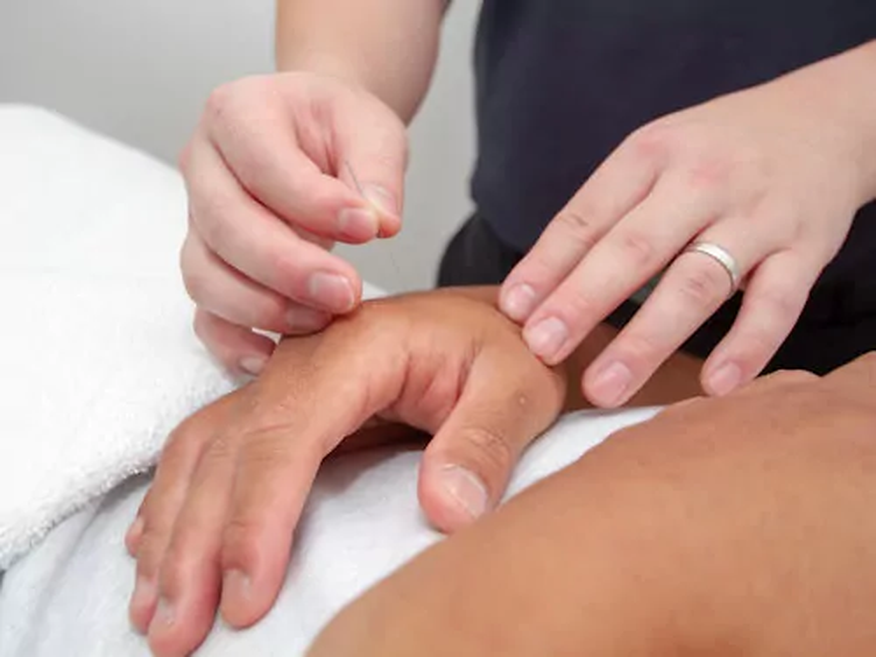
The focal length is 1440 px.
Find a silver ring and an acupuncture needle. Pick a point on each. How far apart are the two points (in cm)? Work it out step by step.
Silver ring: pixel (720, 260), depth ~ 51.7 cm
Acupuncture needle: pixel (361, 193), depth ~ 52.8 cm
Offset across the image ~ 13.2 cm
Depth offset = 52.8 - 51.7 = 1.1 cm
Distance = sqrt(offset across the image**2 + depth offset**2) = sqrt(13.2**2 + 1.1**2) = 13.2 cm
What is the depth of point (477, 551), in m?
0.410
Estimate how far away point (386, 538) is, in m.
0.474
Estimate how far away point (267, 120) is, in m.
0.544
